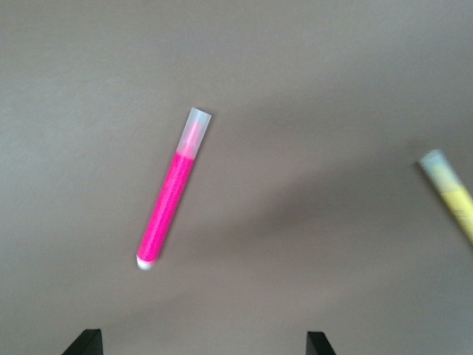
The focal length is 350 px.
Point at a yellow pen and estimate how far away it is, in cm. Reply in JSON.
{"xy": [468, 210], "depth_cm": 29.3}
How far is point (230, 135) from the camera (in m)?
0.267
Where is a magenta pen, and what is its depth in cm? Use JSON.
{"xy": [173, 190], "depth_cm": 26.9}
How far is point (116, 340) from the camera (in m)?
0.310
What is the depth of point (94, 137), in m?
0.261
